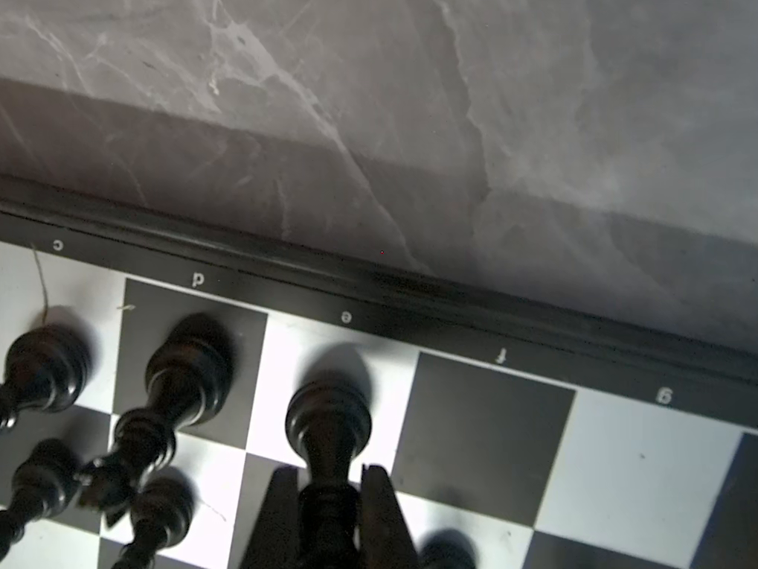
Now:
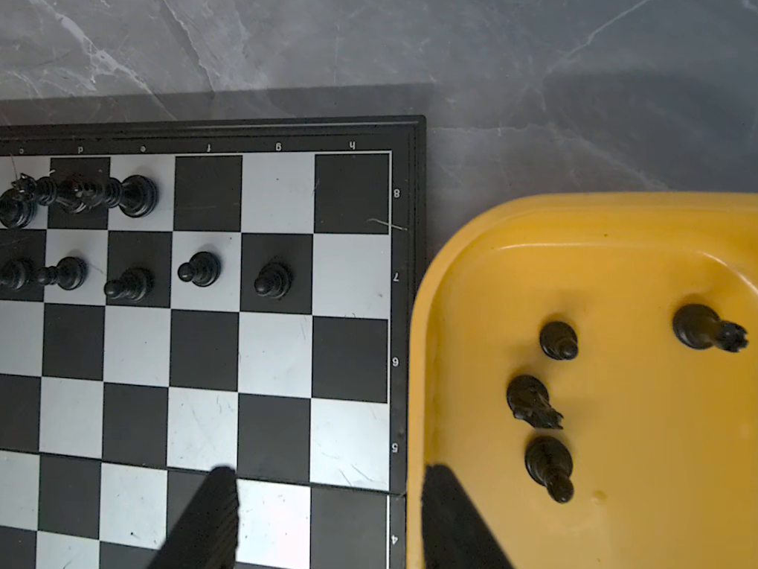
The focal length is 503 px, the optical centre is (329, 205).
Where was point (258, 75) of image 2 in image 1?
[598, 178]
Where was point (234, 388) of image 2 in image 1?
out of view
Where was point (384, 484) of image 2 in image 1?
out of view
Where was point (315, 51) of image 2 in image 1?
[746, 159]
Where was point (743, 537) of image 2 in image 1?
out of view
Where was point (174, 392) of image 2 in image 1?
out of view
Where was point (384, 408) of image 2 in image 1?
out of view
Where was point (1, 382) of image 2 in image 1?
out of view
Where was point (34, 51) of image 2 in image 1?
out of view
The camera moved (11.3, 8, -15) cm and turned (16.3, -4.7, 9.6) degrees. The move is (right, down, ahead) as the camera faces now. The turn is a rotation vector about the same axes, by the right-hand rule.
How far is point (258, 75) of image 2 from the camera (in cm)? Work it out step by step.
In image 1: (598, 178)
Lens distortion: small, but non-square pixels can throw off triangulation
Depth by eye ≈ 26.5 cm
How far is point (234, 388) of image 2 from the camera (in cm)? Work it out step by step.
In image 1: out of view, so can't triangulate
Depth by eye ≈ 23.8 cm
